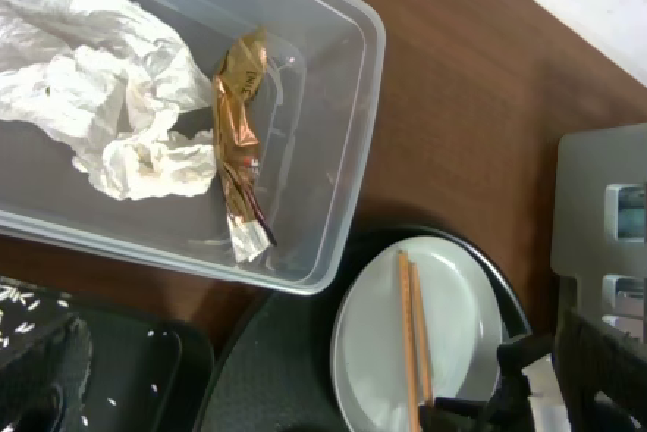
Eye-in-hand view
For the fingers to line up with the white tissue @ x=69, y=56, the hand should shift 6 inches to the left.
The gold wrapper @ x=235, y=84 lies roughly 10 inches from the fingertips.
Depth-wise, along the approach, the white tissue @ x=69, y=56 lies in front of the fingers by 8 inches.
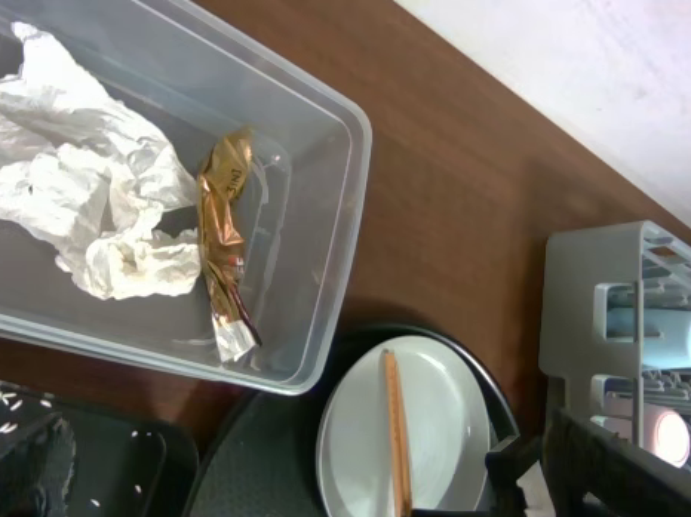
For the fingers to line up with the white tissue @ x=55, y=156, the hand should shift 6 inches to the left.
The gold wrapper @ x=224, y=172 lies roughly 10 inches from the fingertips.
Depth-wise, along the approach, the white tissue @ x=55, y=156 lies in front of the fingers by 8 inches.
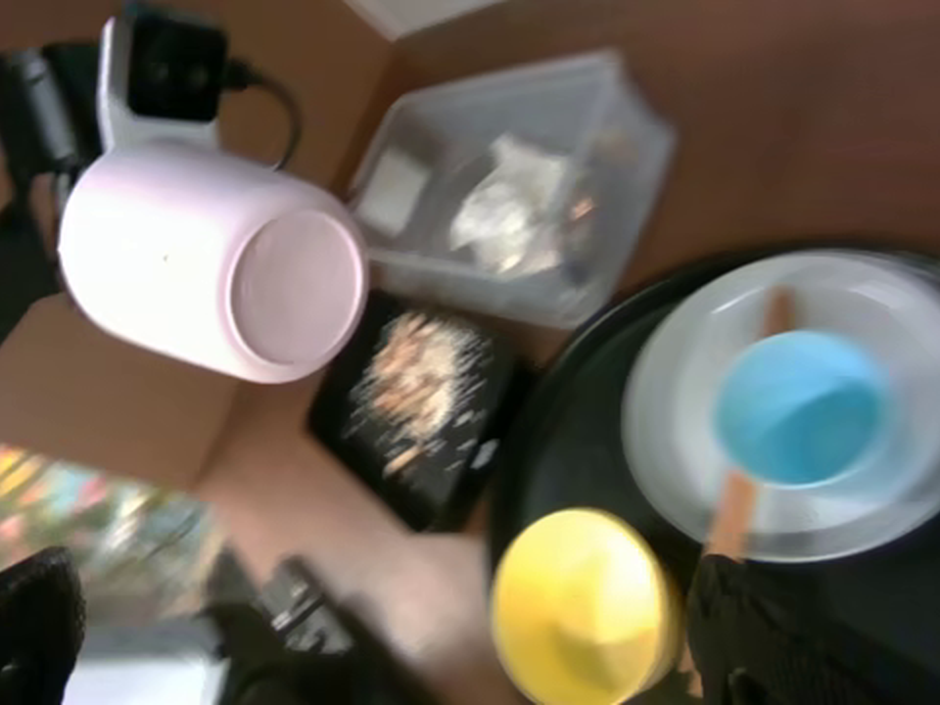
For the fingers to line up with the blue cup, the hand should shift 8 inches to the right.
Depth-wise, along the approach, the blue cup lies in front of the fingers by 8 inches.
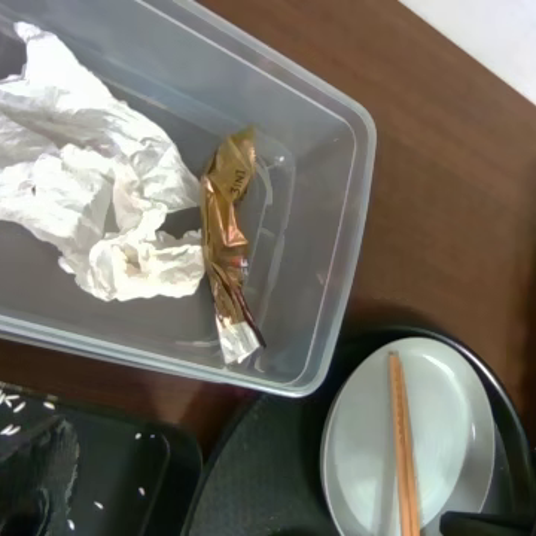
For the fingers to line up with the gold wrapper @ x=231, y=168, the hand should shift 2 inches to the left.
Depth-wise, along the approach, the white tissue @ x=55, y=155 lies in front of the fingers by 8 inches.
